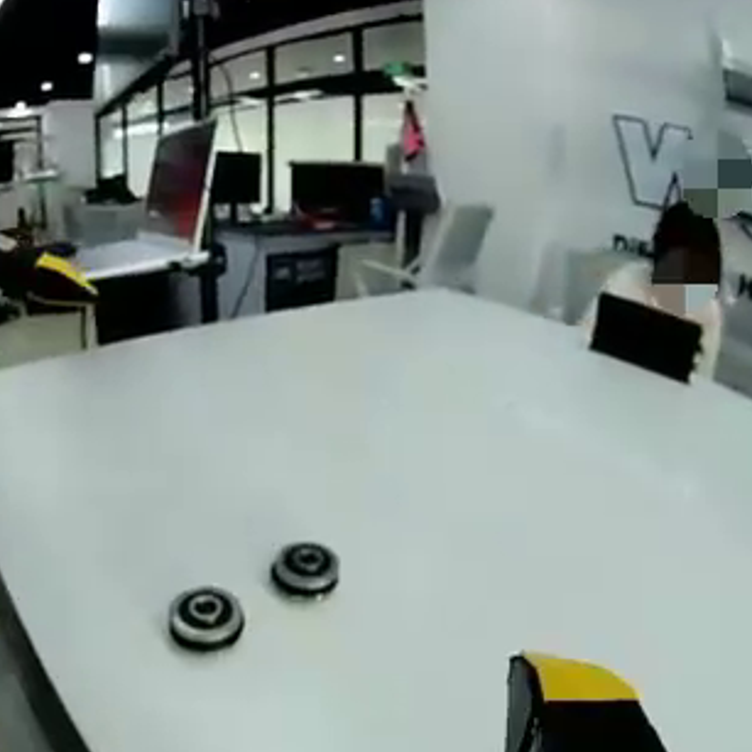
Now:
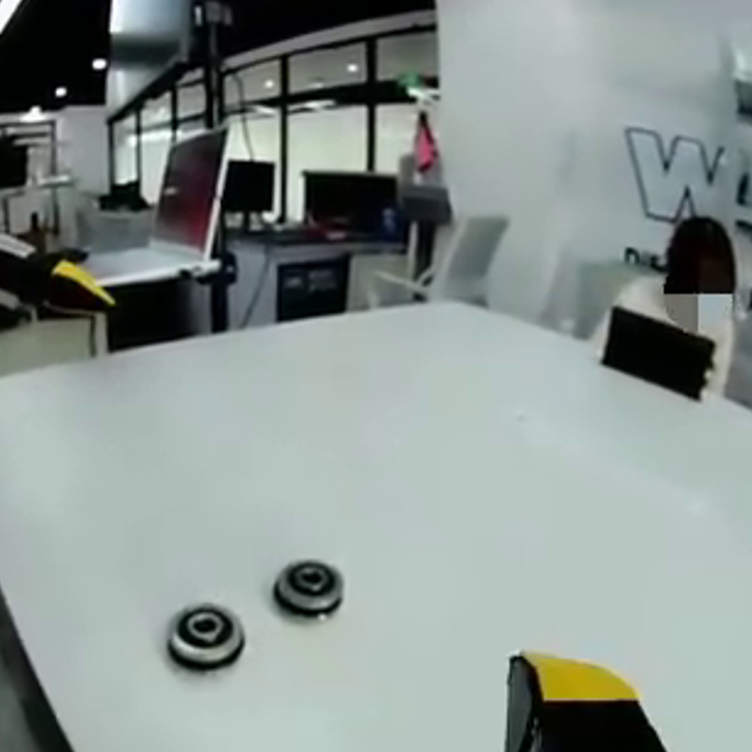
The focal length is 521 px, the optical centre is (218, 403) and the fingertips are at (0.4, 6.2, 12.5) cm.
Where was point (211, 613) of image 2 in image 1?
[211, 595]
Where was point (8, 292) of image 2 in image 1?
out of view
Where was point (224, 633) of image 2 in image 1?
[224, 614]
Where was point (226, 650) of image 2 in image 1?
[227, 631]
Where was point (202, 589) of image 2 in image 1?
[199, 574]
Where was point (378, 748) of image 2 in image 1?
[378, 726]
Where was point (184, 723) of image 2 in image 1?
[186, 706]
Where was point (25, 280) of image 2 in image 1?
[8, 273]
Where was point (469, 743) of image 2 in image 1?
[469, 726]
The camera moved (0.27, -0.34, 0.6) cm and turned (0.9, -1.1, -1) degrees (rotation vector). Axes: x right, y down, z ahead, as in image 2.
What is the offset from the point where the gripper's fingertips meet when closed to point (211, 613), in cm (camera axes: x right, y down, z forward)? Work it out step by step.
In image 1: (211, 595)
Lens distortion: small
Without the rotation = (211, 595) rotated by (-0.9, 1.1, 1) degrees = (218, 604)
Parallax in y = 604 − 613 = -9 px, too small to triangulate
Depth by eye ≈ 28.2 cm
Right of the camera ≈ -0.4 cm
Down from the camera ≈ 12.1 cm
Offset = (right, down, depth) − fingertips = (-0.4, 12.1, 28.2) − (0.4, 6.2, 12.5) = (-0.8, 5.9, 15.7) cm
Between the fingers? no
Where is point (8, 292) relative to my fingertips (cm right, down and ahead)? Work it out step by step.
In image 1: out of view, so can't triangulate
Depth by eye ≈ 30.1 cm
Right of the camera ≈ -13.1 cm
Down from the camera ≈ -6.9 cm
Offset = (right, down, depth) − fingertips = (-13.1, -6.9, 30.1) − (0.4, 6.2, 12.5) = (-13.5, -13.1, 17.6) cm
Between the fingers? no
